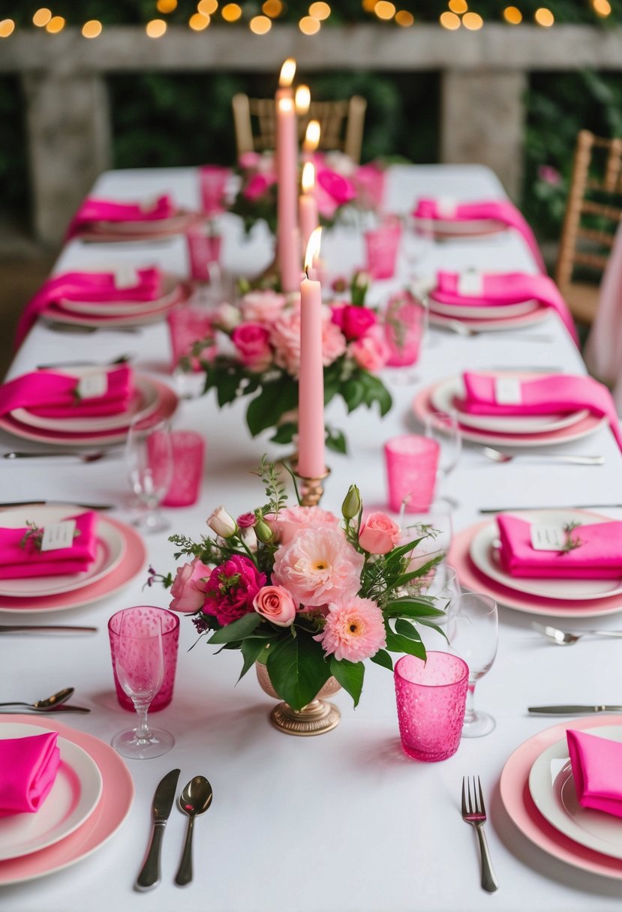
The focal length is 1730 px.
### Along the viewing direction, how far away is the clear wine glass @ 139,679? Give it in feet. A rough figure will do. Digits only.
6

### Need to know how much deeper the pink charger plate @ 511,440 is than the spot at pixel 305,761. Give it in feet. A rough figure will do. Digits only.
2

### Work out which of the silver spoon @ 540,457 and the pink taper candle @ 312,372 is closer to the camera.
pink taper candle

